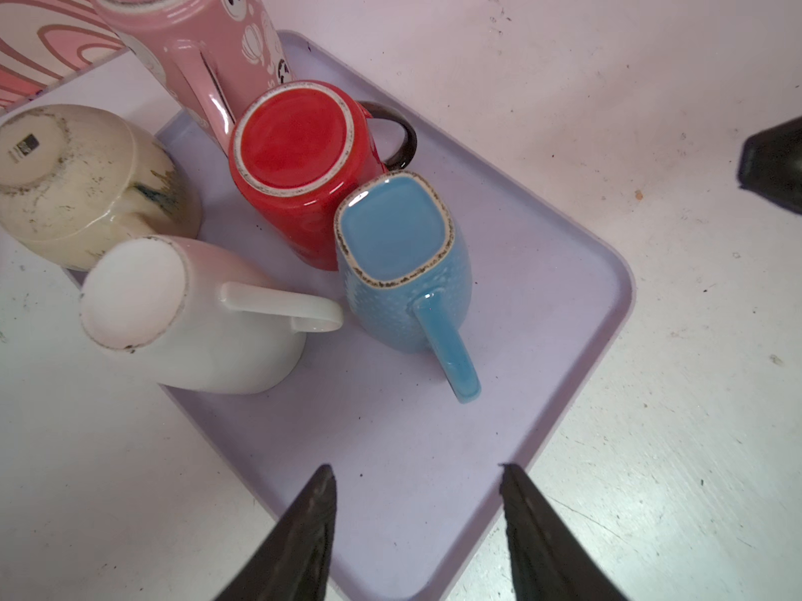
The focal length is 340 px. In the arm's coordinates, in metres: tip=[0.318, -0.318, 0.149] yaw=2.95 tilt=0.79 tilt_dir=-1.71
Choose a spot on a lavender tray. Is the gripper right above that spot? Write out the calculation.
Lavender tray: at (548, 374)
Where the gripper would land: (425, 446)
Offset right in the picture ≈ 0.084 m
Offset up in the picture ≈ 0.042 m
Picture right, in the arm's axes = (cos(yaw), sin(yaw)) = (cos(2.95), sin(2.95)) = (-0.982, 0.190)
Picture up, in the arm's axes = (-sin(yaw), cos(yaw)) = (-0.190, -0.982)
Move = offset right × picture right + offset up × picture up = 0.084 × (-0.982, 0.190) + 0.042 × (-0.190, -0.982) = (-0.090, -0.025) m
Target = tip + move = (0.318, -0.318) + (-0.090, -0.025) = (0.228, -0.343) m
Distance to move = √((-0.090)² + (-0.025)²) = 0.093 m
Lined up (within 0.02 m)? 0.093 ≥ 0.02, so no
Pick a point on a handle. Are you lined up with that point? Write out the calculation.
Handle: at (446, 353)
Where the gripper would land: (425, 446)
Offset right in the picture ≈ 0.013 m
Offset up in the picture ≈ 0.045 m
Picture right, in the arm's axes = (cos(yaw), sin(yaw)) = (cos(2.95), sin(2.95)) = (-0.982, 0.190)
Picture up, in the arm's axes = (-sin(yaw), cos(yaw)) = (-0.190, -0.982)
Move = offset right × picture right + offset up × picture up = 0.013 × (-0.982, 0.190) + 0.045 × (-0.190, -0.982) = (-0.021, -0.042) m
Target = tip + move = (0.318, -0.318) + (-0.021, -0.042) = (0.297, -0.360) m
Distance to move = √((-0.021)² + (-0.042)²) = 0.047 m
Lined up (within 0.02 m)? 0.047 ≥ 0.02, so no
